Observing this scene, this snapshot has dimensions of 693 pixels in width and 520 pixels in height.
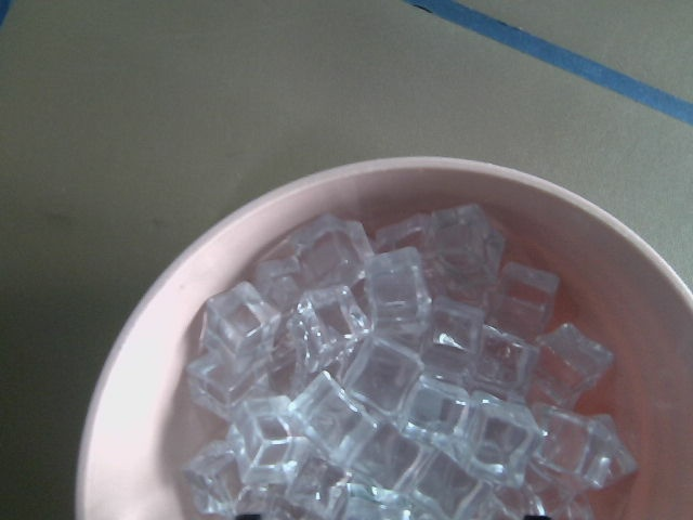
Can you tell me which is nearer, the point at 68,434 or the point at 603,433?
the point at 603,433

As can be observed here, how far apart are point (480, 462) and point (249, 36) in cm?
21.9

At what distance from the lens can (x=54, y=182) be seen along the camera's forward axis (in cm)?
24.5

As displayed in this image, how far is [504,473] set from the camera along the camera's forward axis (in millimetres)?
182

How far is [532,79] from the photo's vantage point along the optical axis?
0.251 meters

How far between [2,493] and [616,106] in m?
0.356

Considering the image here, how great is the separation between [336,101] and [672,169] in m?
0.173

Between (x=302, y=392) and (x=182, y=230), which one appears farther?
(x=182, y=230)

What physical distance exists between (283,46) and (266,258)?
0.398 feet

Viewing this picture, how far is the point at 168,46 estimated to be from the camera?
0.248m

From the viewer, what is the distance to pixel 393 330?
0.184 m

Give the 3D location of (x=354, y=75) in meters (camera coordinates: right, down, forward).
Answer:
(0.003, -0.091, 0.250)

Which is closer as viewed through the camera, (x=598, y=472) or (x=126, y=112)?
(x=598, y=472)

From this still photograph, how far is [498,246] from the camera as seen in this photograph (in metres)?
0.186

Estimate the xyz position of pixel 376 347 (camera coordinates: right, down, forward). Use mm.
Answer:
(10, 32, 183)

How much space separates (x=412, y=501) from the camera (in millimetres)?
180

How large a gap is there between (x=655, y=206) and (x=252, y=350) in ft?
0.687

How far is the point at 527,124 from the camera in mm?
251

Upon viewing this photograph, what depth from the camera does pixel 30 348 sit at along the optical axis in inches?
9.52

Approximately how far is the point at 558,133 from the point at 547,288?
0.098 m

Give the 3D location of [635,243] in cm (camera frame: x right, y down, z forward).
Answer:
(8.6, -0.5, 15.0)
